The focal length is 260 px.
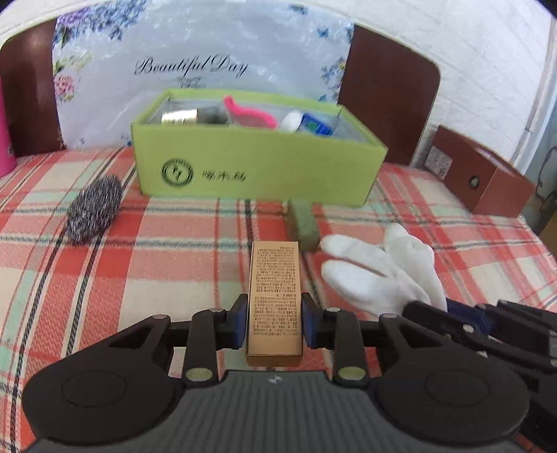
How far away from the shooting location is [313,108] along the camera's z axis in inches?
14.54

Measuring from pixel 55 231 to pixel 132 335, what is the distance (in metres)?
0.229

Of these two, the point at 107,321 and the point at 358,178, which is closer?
the point at 107,321

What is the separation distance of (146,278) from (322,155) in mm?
209

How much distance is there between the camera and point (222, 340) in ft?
0.311

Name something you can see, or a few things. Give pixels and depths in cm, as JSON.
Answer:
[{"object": "green sponge block", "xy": [305, 223], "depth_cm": 25.0}, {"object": "steel scourer", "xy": [94, 213], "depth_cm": 20.0}, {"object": "open green box", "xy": [258, 167], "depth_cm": 26.5}]

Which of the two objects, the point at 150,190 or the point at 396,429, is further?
the point at 150,190

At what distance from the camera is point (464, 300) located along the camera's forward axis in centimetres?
24.3

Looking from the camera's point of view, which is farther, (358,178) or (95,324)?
(358,178)

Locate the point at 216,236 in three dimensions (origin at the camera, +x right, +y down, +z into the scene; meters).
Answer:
(-0.056, 0.000, 0.247)

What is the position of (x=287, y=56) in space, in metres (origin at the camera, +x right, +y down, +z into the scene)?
(0.018, -0.269, 0.322)

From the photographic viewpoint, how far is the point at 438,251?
298 mm

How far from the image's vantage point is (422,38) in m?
0.321

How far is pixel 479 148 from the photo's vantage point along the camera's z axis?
506mm

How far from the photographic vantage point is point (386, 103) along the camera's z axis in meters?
0.394

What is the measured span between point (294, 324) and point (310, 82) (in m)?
0.373

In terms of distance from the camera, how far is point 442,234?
1.073 ft

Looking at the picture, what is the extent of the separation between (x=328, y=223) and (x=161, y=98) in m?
0.275
